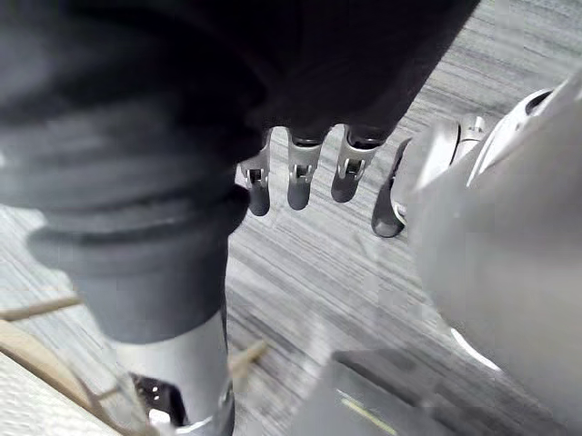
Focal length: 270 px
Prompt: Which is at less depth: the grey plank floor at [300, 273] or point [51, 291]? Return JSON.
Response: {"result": "grey plank floor at [300, 273]"}

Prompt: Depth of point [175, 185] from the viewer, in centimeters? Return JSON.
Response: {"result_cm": 4.8}

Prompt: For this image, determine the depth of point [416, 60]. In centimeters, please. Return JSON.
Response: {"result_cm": 6.7}

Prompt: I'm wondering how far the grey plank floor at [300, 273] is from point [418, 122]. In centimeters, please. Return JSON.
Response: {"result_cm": 39.8}

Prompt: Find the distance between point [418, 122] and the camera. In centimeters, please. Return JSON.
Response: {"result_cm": 54.3}

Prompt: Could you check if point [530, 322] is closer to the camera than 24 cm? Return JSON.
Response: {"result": true}

